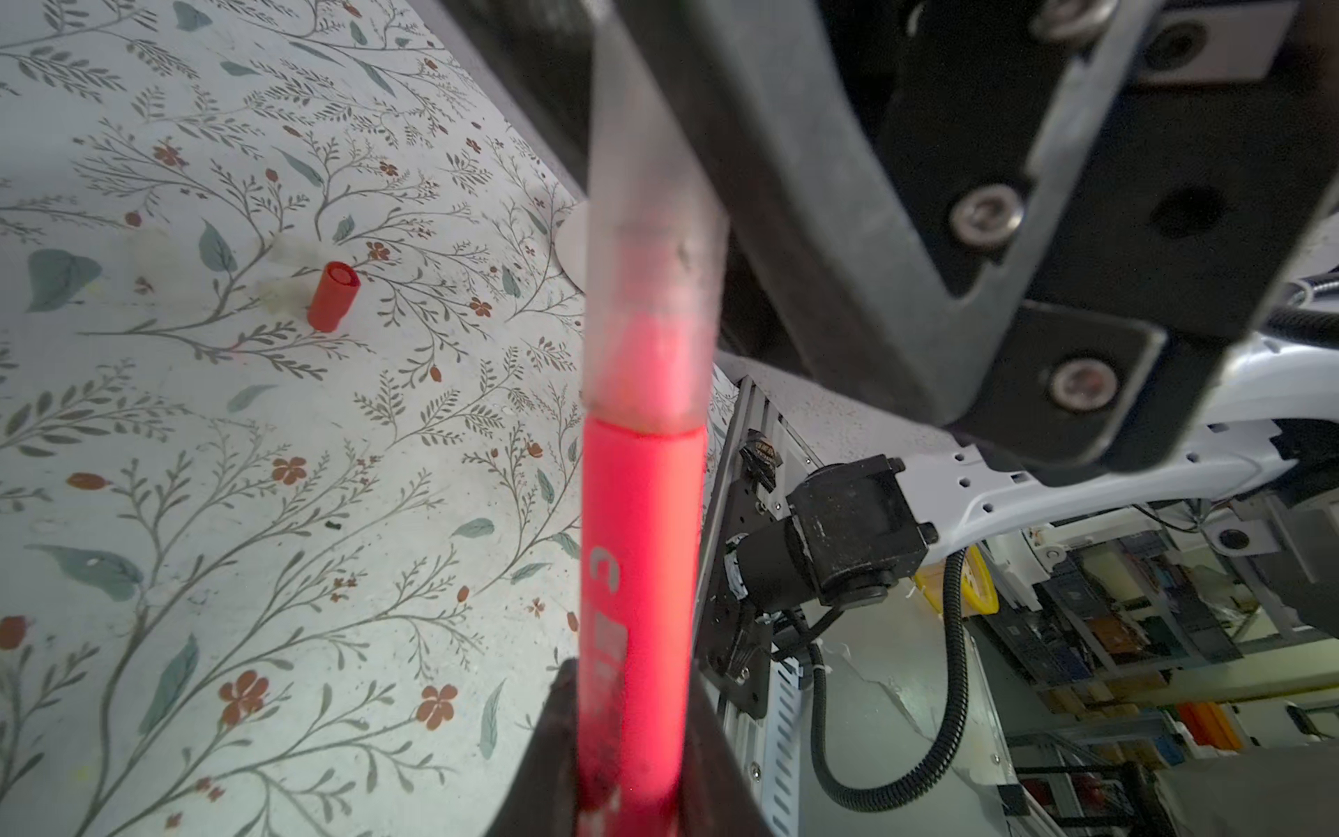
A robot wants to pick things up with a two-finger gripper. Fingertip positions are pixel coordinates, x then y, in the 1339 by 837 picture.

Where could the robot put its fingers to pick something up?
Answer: [[286, 293], [364, 327]]

